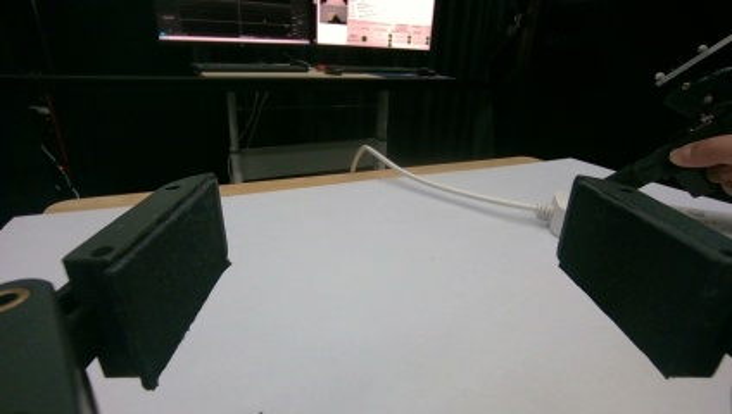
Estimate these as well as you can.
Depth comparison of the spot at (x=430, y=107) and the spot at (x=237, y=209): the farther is the spot at (x=430, y=107).
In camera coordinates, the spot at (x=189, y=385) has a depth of 7.8 in.
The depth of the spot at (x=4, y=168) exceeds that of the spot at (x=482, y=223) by 22.8 in.
